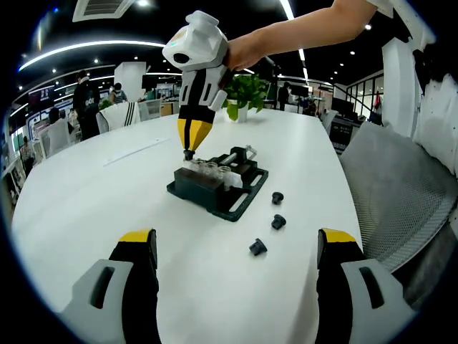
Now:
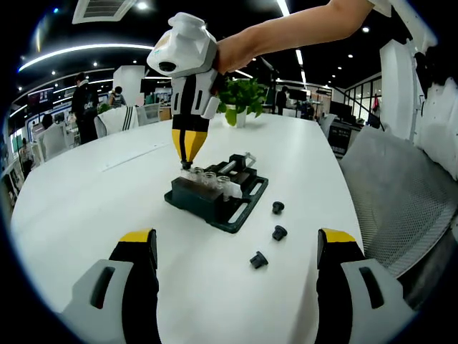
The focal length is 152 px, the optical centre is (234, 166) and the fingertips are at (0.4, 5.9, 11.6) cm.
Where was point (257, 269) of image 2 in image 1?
[257, 256]
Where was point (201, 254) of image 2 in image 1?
[202, 241]
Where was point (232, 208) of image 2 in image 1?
[233, 197]
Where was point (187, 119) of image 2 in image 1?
[193, 110]
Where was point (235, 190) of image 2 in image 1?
[235, 180]
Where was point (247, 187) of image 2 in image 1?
[248, 178]
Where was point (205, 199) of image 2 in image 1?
[207, 188]
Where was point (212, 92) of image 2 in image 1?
[220, 85]
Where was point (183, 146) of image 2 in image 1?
[188, 136]
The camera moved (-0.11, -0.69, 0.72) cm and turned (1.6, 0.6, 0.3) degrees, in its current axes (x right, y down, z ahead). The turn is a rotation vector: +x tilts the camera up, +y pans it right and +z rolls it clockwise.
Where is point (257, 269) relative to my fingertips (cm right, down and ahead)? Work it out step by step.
In image 1: (257, 256)
Lens distortion: too large to triangulate
Depth: about 13.1 cm
Right of the camera: about 2.4 cm
Down from the camera: about 10.8 cm
Offset = (right, down, depth) - fingertips = (2.4, 10.8, 13.1) - (0.4, 5.9, 11.6) = (2.0, 4.9, 1.5) cm
Is that point where the fingertips would close? no
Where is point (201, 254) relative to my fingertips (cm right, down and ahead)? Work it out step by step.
In image 1: (202, 241)
Lens distortion: too large to triangulate
Depth: about 14.8 cm
Right of the camera: about -3.7 cm
Down from the camera: about 9.9 cm
Offset = (right, down, depth) - fingertips = (-3.7, 9.9, 14.8) - (0.4, 5.9, 11.6) = (-4.1, 4.0, 3.2) cm
Is that point where the fingertips would close? no
